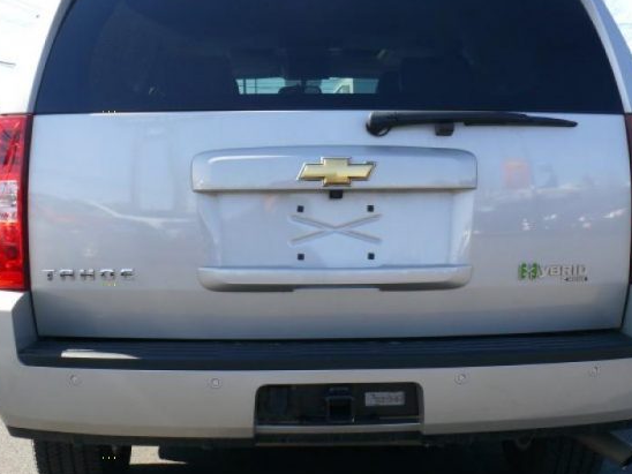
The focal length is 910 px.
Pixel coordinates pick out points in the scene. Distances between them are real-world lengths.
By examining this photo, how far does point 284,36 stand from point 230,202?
64 centimetres

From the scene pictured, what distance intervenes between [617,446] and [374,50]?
5.08 ft

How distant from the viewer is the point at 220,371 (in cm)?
270

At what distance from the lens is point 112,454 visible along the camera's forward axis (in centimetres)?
357

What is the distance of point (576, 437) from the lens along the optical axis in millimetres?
3166

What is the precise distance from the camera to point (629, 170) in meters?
2.90

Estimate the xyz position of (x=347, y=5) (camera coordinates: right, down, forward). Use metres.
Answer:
(0.11, -0.77, 3.03)

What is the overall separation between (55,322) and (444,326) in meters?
1.22

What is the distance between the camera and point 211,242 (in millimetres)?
2792

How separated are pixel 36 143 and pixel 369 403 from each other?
1.30 m

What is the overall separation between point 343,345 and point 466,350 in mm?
378

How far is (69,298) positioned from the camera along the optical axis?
9.34 ft

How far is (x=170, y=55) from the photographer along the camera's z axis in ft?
9.64

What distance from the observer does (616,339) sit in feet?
9.48

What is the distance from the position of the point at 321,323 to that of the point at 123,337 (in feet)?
2.03

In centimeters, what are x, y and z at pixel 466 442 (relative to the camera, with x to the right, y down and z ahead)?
(47, 64, 285)

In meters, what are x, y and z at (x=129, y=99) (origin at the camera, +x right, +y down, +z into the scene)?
(-0.58, -0.43, 2.86)

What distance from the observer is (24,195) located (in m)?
2.83
